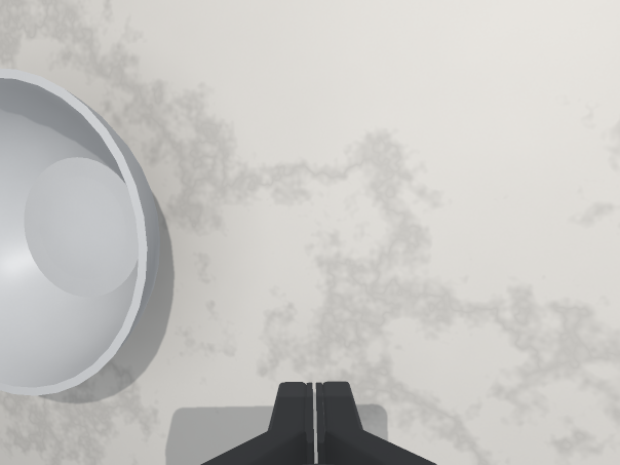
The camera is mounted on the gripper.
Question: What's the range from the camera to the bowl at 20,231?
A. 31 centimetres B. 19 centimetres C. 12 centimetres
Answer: B. 19 centimetres

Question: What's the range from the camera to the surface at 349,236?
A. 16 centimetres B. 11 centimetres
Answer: A. 16 centimetres

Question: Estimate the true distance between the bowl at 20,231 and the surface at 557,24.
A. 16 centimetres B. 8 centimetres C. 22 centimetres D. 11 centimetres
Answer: C. 22 centimetres

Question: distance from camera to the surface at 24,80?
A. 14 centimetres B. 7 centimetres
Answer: A. 14 centimetres

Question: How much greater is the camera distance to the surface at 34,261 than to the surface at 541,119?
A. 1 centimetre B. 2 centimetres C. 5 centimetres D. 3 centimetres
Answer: C. 5 centimetres

